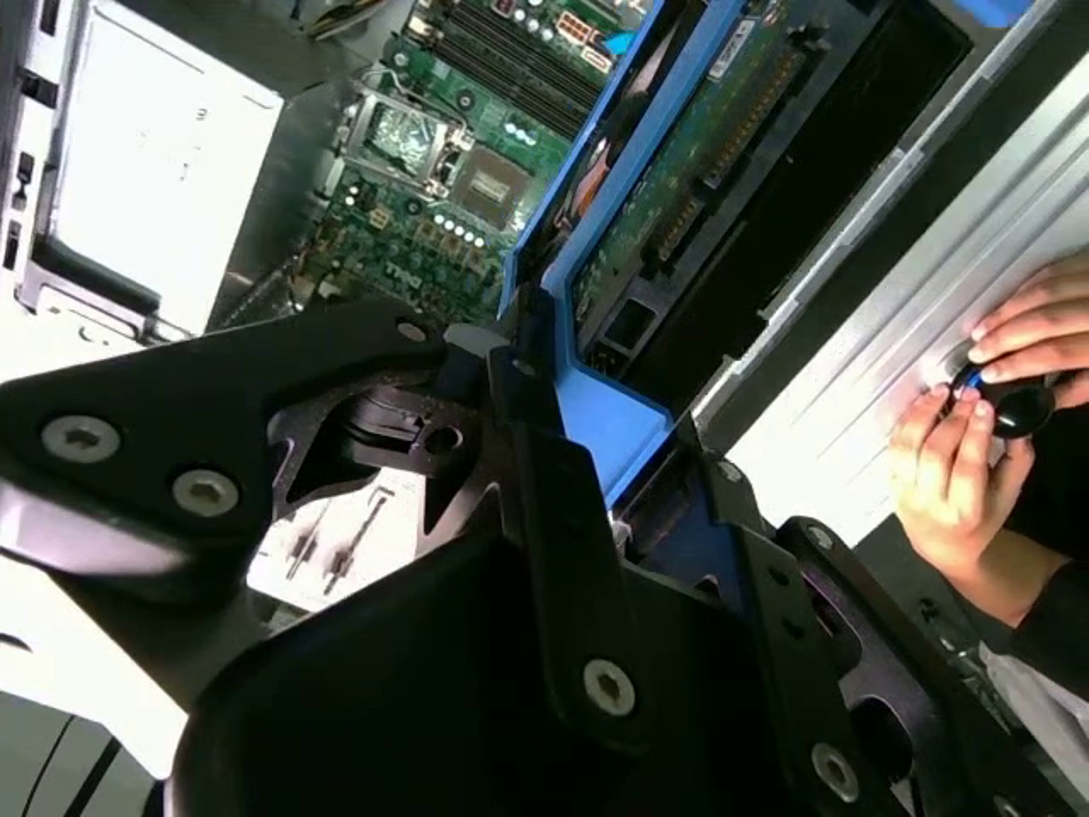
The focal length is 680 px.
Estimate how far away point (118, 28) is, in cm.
26.5
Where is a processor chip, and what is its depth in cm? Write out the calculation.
Location: (489, 188)
Opposite edges: (460, 170), (518, 203)
Apparent span = √((518 − 460)² + (203 − 170)²) = 67 px
Actual span ≈ 4.2 cm
Distance from the camera = focal length × actual span ÷ apparent span = 680 × 4.2 ÷ 67 = 42.6 cm
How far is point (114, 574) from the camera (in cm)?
6.5
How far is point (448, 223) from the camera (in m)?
0.437
